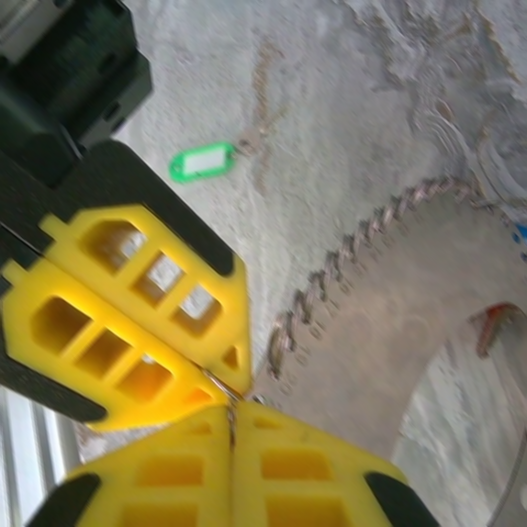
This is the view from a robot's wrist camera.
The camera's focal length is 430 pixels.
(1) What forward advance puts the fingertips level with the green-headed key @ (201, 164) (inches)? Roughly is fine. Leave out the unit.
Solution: 8
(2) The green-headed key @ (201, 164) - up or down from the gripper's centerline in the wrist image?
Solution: up
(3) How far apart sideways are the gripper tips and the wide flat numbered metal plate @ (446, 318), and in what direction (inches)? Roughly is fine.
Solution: right by 3
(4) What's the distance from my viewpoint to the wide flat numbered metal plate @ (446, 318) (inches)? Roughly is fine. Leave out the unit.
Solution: 6
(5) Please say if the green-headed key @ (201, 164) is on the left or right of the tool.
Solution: left
